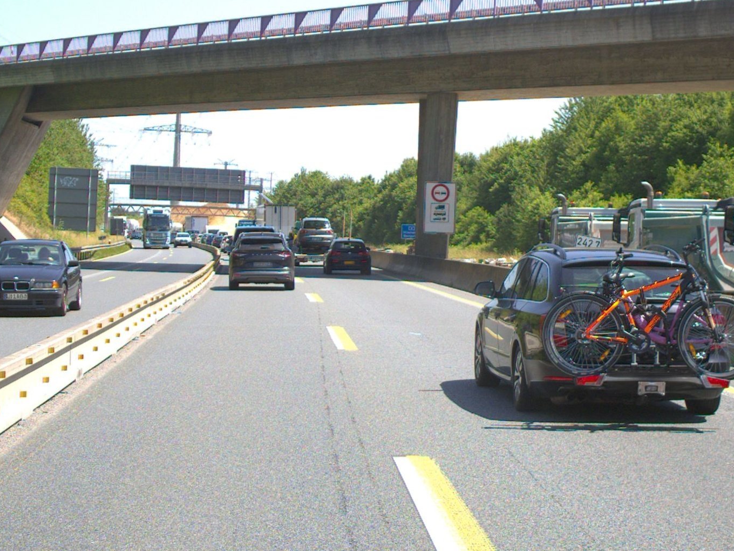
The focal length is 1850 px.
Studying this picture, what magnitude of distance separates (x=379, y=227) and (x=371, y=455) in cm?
5954

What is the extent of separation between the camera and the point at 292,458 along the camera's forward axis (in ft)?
41.4

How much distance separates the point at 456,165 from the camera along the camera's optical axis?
74.4 metres

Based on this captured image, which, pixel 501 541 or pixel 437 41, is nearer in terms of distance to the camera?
pixel 501 541

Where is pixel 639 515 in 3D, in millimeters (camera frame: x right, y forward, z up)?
(1499, 10226, -1309)

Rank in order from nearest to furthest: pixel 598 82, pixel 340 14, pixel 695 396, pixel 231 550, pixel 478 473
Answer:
pixel 231 550 → pixel 478 473 → pixel 695 396 → pixel 598 82 → pixel 340 14

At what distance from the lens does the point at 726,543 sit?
9.33 metres

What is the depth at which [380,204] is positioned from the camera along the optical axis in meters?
72.4

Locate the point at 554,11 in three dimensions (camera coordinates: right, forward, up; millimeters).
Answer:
(6460, 63940, 9046)

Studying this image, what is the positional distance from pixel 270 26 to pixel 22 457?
219 ft

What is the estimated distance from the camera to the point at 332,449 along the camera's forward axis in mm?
13145

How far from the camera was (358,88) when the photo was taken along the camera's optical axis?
257 feet

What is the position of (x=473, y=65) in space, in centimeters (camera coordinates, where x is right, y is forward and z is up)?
(417, 7246, 818)

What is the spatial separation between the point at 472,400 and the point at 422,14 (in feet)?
176

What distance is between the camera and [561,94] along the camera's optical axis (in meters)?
75.2

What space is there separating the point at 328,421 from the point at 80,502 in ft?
16.1

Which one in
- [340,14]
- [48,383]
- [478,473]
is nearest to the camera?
[478,473]

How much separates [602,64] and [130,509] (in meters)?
58.3

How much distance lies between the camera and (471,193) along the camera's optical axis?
235 feet

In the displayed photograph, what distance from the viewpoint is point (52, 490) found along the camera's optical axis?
35.7 feet

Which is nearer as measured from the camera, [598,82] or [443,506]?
[443,506]

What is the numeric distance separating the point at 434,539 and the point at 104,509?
1.99 meters

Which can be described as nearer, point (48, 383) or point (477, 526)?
point (477, 526)
